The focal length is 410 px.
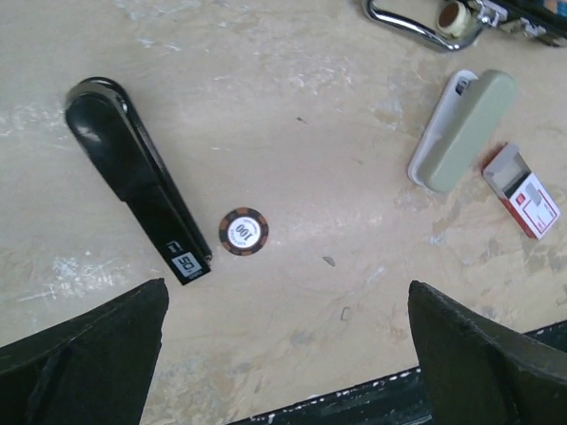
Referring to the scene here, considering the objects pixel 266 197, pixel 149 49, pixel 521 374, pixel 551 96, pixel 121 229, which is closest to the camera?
pixel 521 374

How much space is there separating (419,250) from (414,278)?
0.029 metres

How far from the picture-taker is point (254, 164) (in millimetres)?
325

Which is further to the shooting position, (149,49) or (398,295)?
(398,295)

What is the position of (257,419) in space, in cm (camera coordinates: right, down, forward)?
(-2.4, 19.5, 38.1)

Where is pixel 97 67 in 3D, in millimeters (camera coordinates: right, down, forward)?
(-124, -97, 282)

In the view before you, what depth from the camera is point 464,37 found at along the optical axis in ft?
1.069

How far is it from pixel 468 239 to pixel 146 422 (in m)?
0.344

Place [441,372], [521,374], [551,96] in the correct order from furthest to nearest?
[551,96], [441,372], [521,374]

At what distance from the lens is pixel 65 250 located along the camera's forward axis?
0.304 metres

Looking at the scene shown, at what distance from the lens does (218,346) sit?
0.354 meters

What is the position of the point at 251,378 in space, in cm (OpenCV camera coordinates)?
(-2.8, 15.2, 37.1)

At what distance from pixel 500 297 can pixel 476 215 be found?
10.8cm

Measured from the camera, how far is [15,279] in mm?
300

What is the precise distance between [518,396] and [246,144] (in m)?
0.273

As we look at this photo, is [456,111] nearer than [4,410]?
No

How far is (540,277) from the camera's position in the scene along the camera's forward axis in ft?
1.442

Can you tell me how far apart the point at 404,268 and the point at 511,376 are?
32.4 centimetres

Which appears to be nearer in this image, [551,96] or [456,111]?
[456,111]

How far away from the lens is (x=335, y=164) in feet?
1.123

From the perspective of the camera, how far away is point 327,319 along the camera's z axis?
378mm

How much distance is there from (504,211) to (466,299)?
0.099 meters

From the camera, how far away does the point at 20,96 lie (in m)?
0.275
